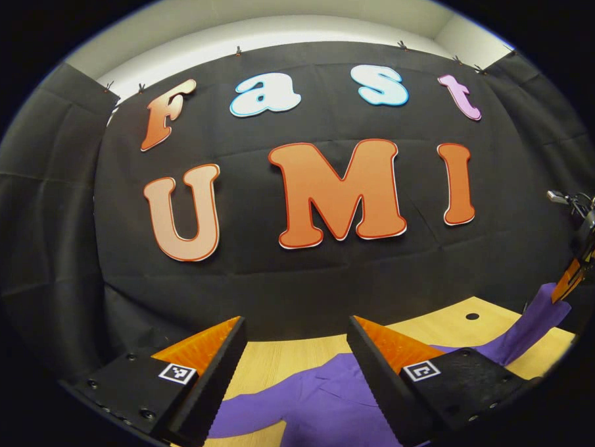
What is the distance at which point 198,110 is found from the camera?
671 millimetres

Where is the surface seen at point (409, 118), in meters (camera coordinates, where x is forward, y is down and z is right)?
(0.577, -0.419, 0.392)

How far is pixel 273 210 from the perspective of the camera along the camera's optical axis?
632 millimetres

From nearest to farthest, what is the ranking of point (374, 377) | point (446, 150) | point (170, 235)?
point (374, 377) → point (446, 150) → point (170, 235)

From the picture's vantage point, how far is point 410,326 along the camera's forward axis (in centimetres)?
61.4

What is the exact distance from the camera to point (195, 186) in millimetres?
646

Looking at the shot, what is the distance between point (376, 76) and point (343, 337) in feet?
3.778

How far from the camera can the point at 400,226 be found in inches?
23.82

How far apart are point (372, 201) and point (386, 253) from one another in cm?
19.6

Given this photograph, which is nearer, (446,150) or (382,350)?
(382,350)

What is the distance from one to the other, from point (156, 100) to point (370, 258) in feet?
4.116

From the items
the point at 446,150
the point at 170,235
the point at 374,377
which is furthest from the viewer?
the point at 170,235

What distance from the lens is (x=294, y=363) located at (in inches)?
20.75

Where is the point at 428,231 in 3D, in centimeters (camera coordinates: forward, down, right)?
(60.4, 2.7, 43.6)

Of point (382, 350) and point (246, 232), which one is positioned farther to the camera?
point (246, 232)

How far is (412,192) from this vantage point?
591 millimetres

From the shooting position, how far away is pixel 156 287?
2.329ft

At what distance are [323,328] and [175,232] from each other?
0.673 meters

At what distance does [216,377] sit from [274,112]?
76.8 cm

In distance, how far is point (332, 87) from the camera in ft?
2.019

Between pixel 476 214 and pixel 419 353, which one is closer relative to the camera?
pixel 419 353

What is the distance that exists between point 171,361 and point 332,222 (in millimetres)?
580

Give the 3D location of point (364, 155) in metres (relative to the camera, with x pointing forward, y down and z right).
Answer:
(0.589, -0.235, 0.204)
